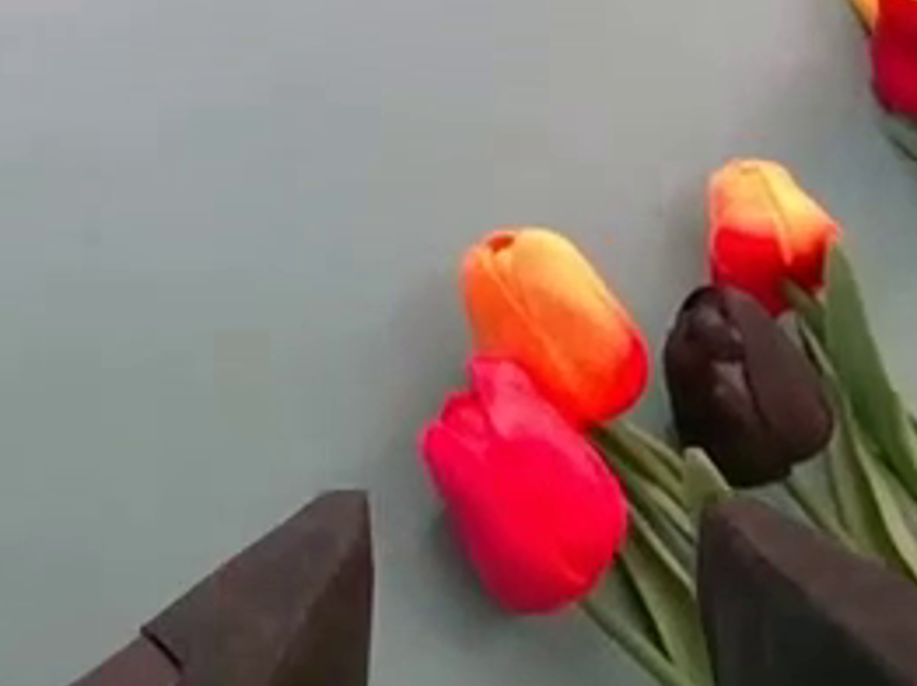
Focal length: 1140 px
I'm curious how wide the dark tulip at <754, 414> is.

0.04 m

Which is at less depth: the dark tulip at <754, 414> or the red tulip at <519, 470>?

The red tulip

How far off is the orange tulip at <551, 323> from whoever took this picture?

0.23 m

